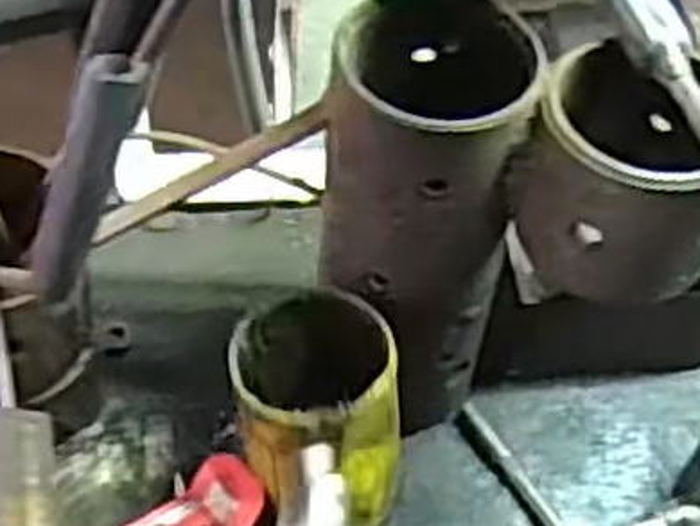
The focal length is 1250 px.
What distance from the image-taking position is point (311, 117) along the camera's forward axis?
0.551 meters

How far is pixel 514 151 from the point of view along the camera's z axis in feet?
1.731

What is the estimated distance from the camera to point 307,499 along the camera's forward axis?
518 millimetres

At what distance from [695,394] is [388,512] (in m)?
0.191

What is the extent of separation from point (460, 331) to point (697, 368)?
176 millimetres

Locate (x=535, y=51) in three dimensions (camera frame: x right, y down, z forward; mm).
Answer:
(79, -90, 532)

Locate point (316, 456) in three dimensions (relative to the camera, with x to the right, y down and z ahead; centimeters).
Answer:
(-1.4, 8.1, 52.7)

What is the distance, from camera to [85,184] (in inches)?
15.24

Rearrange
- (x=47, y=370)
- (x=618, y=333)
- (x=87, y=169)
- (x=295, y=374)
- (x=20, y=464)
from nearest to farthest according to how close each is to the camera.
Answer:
1. (x=20, y=464)
2. (x=87, y=169)
3. (x=47, y=370)
4. (x=295, y=374)
5. (x=618, y=333)

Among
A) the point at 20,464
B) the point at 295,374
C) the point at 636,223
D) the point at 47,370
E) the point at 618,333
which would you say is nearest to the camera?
the point at 20,464

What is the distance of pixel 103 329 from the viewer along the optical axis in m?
0.696

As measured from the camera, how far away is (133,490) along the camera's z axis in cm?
64.1

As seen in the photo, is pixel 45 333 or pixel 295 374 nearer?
pixel 45 333

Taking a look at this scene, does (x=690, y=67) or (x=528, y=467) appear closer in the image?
(x=690, y=67)

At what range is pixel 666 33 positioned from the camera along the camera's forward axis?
51.1 centimetres

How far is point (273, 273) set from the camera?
28.63 inches

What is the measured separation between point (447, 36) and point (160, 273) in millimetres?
238

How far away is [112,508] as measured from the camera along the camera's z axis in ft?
2.069

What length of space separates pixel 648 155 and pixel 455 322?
12.0cm

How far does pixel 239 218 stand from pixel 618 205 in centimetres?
30.9

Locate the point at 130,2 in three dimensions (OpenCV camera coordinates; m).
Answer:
(-0.077, -0.091, 0.439)

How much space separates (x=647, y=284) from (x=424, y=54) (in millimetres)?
145

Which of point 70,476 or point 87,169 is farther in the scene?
point 70,476
